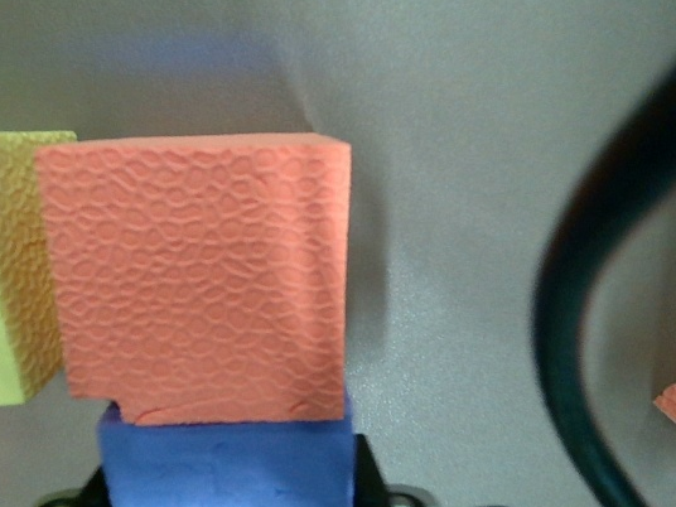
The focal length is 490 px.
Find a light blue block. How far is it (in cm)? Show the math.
Pixel: (215, 498)
Edge pixels: (109, 490), (353, 493)
Apparent size = √((353 − 109)² + (493 − 490)²) = 244 px
Real size ≈ 5.7 cm
Depth = focal length × real size / apparent size = 490 × 5.7 / 244 = 11.4 cm
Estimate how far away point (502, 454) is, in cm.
18.1
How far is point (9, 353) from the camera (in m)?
0.104
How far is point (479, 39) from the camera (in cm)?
14.4
